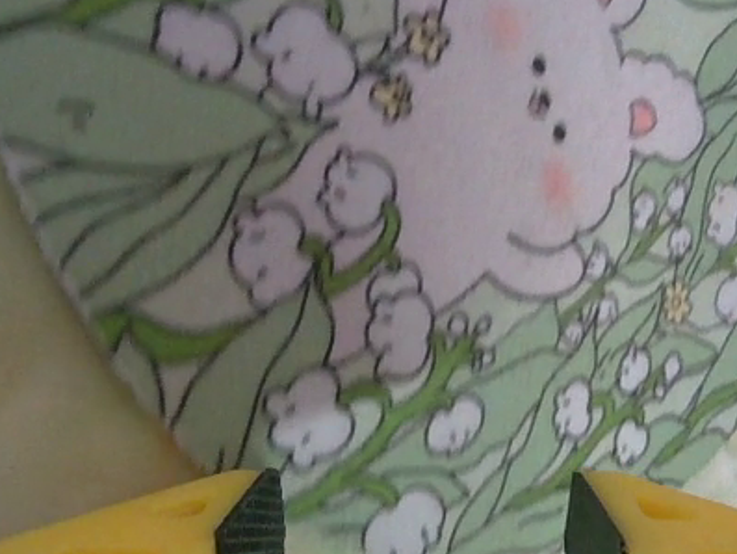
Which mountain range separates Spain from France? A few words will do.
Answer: The Pyrenees mountains
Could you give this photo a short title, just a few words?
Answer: Bear Among the White Blossoms
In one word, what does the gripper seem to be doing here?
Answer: Reaching
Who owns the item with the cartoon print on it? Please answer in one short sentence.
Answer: I can't tell from the photo who owns it.
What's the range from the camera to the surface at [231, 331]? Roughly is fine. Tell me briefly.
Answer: Estimated at 4 inches.
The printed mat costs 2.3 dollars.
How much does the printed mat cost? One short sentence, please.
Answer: The printed mat costs 2.3 dollars.
